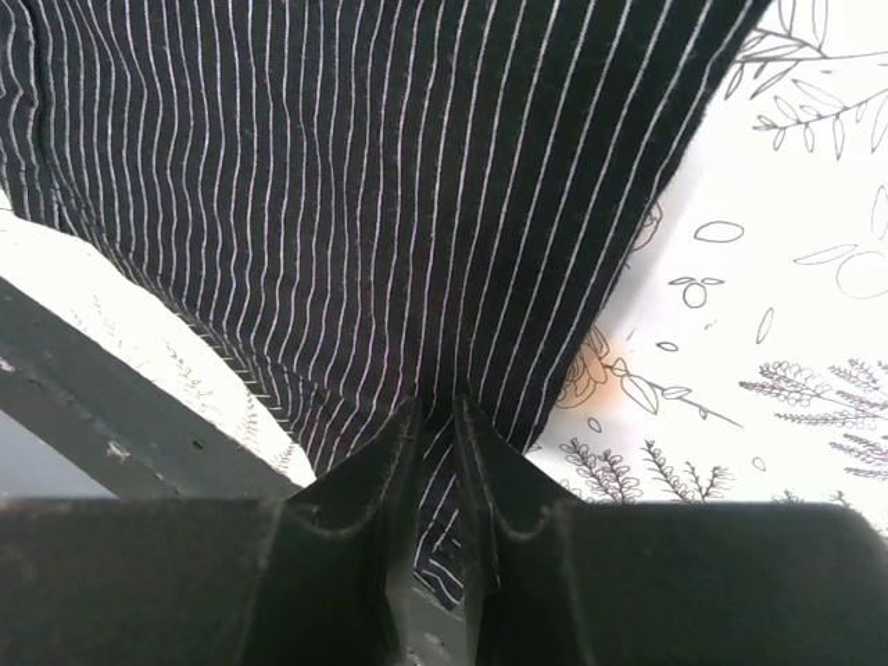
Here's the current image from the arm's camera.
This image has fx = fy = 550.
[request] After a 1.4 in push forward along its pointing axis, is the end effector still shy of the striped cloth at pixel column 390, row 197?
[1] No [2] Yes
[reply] 1
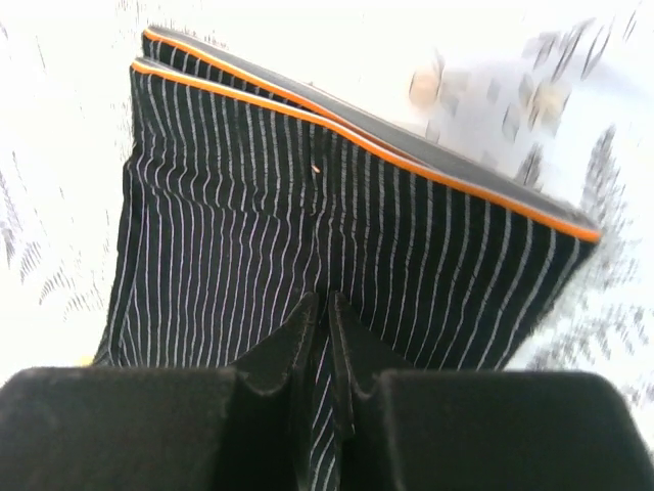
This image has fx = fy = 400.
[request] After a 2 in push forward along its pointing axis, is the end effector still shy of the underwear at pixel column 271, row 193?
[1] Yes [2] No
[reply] 2
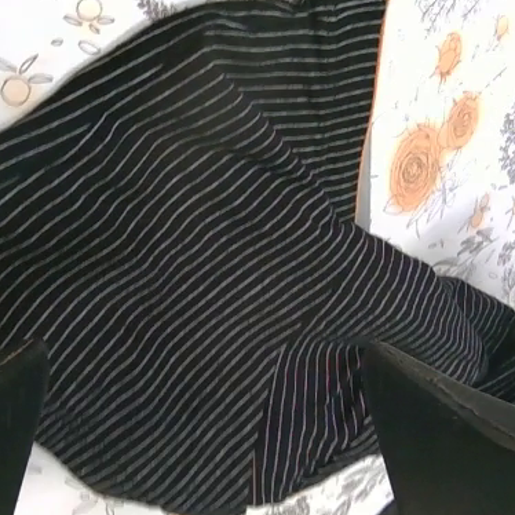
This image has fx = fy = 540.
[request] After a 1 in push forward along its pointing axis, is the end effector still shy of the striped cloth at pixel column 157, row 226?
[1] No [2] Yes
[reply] 2
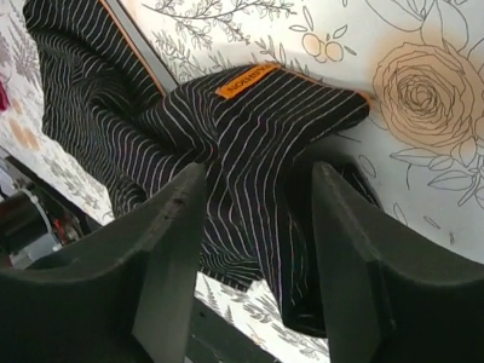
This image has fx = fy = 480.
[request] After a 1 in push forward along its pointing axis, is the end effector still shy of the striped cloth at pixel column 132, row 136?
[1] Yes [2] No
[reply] 1
